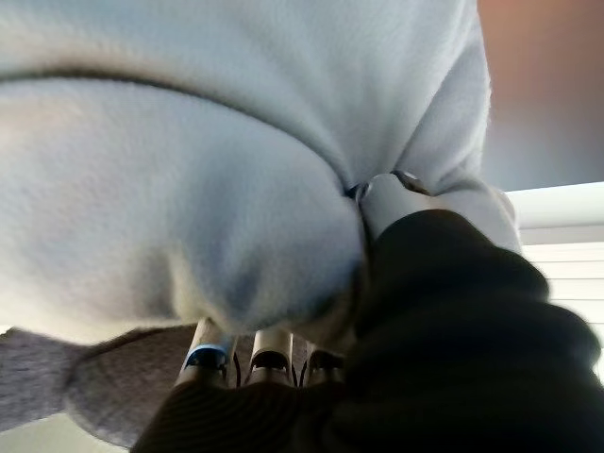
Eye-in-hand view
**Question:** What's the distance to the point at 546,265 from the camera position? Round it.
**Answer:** 1.02 metres

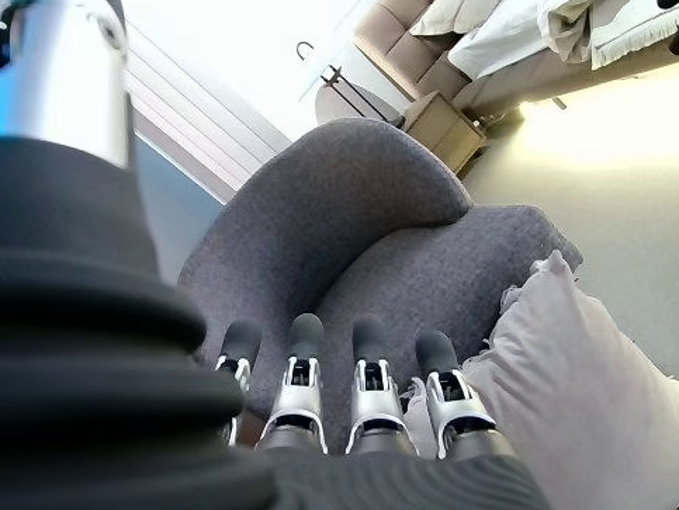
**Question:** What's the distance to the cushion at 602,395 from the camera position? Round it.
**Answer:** 0.63 metres

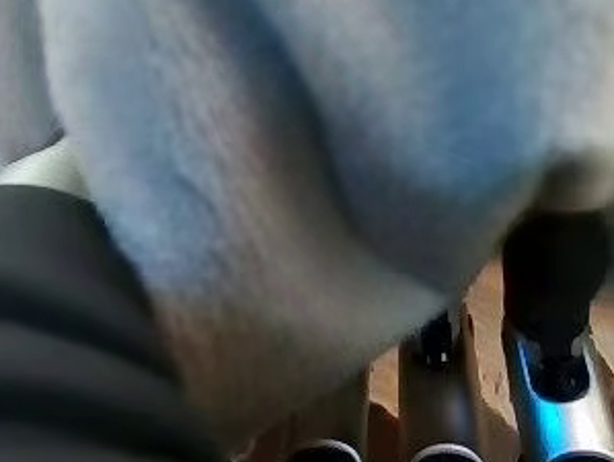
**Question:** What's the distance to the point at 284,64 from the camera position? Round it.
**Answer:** 0.06 metres

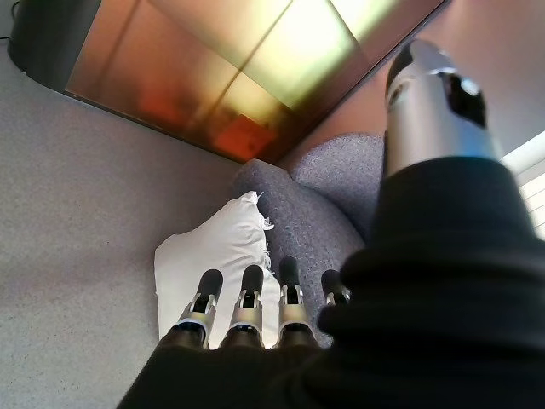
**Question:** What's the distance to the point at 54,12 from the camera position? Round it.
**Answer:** 0.78 metres

